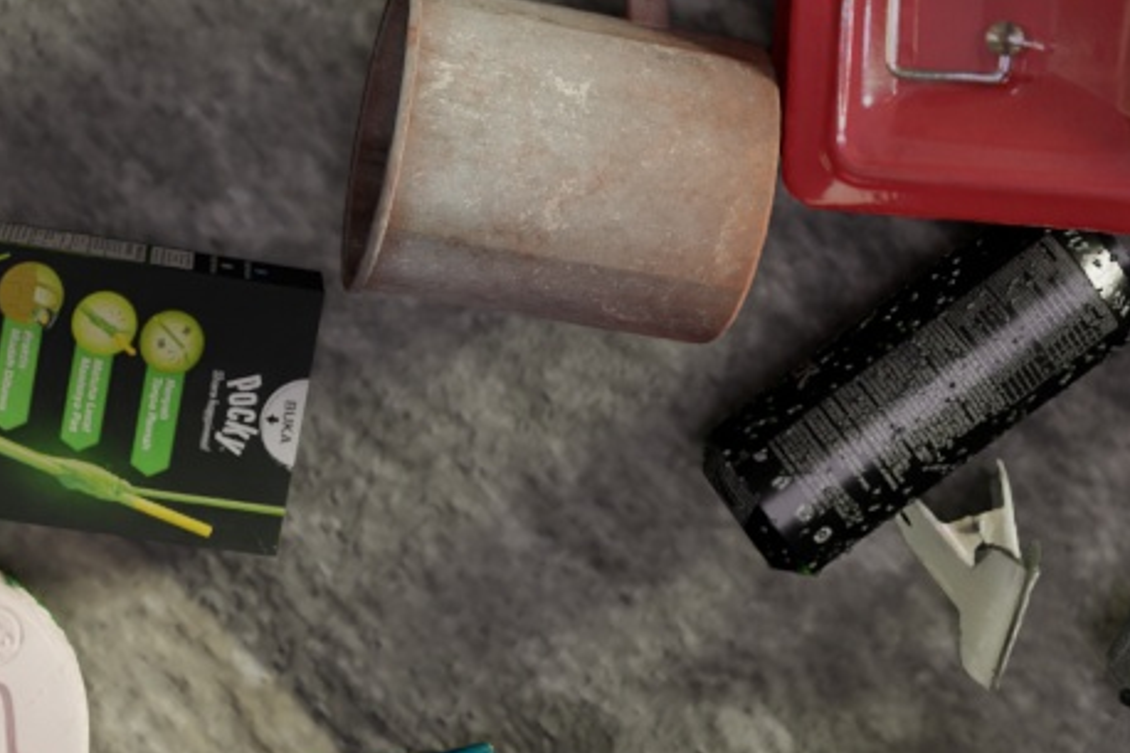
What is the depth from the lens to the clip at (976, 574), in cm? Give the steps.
Edge pixels: (909, 504), (993, 689)
True span across the line of sight ≈ 6.2 cm
Apparent span = √((993 − 909)² + (689 − 504)²) = 203 px
Focal length ≈ 2260 px
Distance = focal length × true span ÷ apparent span = 2260 × 6.2 ÷ 203 = 69.0 cm
